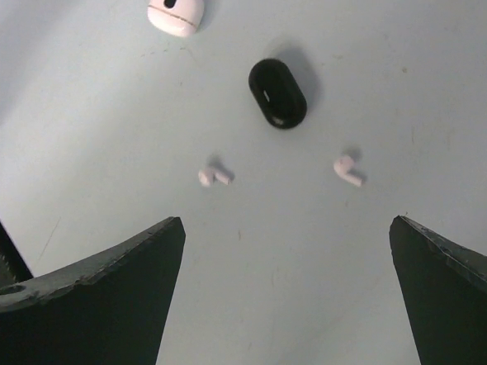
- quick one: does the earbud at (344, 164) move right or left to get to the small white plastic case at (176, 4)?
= left
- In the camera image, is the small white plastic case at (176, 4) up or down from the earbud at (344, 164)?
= up
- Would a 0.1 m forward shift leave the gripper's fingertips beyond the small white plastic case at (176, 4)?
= No
